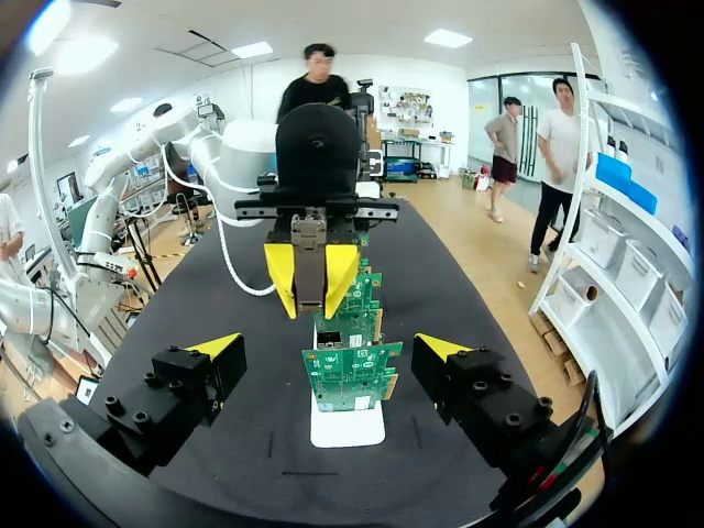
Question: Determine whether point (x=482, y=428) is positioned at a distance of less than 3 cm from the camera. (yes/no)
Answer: no

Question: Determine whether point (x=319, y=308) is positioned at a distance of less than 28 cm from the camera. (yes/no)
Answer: yes

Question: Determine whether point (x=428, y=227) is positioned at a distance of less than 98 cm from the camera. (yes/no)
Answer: yes

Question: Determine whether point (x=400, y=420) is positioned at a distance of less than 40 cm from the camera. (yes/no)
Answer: yes

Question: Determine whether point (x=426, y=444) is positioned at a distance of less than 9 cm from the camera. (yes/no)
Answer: no

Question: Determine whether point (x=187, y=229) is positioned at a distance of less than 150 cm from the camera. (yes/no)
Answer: no

